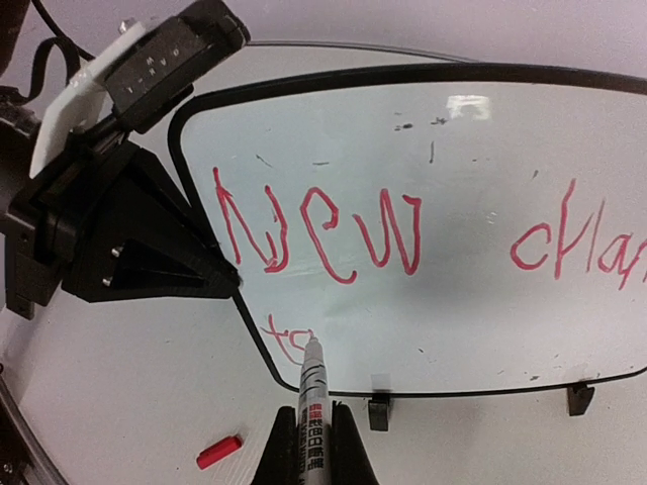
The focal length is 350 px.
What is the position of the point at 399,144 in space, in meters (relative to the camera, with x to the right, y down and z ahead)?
(0.029, -0.035, 0.114)

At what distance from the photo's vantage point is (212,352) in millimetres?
297

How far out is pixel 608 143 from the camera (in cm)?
9.4

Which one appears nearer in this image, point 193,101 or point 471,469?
point 193,101

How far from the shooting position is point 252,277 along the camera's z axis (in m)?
0.170

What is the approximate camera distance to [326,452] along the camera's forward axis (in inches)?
2.93

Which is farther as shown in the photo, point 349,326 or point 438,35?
point 438,35

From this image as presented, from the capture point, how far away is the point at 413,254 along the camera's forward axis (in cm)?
14.4

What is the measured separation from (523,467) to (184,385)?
0.956 feet

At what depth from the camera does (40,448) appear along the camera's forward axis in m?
0.273

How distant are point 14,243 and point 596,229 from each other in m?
0.229

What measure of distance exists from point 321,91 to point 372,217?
0.053 meters

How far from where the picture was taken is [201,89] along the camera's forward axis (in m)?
0.541

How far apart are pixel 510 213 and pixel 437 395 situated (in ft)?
0.506

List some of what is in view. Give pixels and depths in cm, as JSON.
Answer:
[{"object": "white marker", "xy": [312, 374], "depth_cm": 10.7}]

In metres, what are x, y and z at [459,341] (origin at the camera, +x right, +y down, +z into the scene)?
(0.079, 0.053, 0.177)

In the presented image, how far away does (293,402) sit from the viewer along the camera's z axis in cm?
25.9

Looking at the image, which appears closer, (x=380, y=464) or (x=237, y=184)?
(x=380, y=464)
